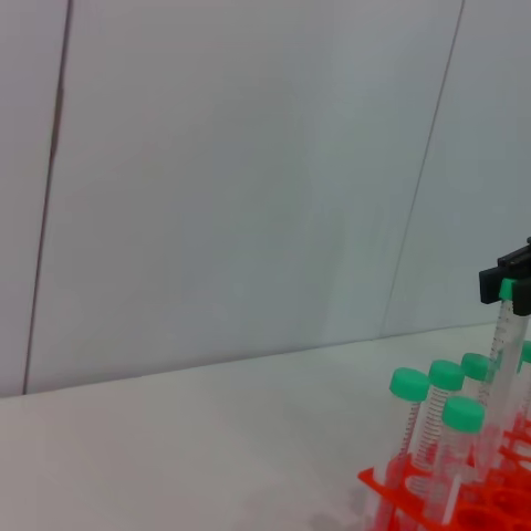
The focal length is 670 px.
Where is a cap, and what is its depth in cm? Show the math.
Pixel: (409, 386)
Opposite edges: (391, 380), (428, 389)
Apparent size = √((428 − 391)² + (389 − 380)²) = 38 px
Actual size ≈ 2.1 cm
Depth = focal length × actual size / apparent size = 670 × 2.1 / 38 = 37.0 cm
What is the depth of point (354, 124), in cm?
63.4
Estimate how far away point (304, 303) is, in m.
0.673
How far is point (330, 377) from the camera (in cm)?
63.9
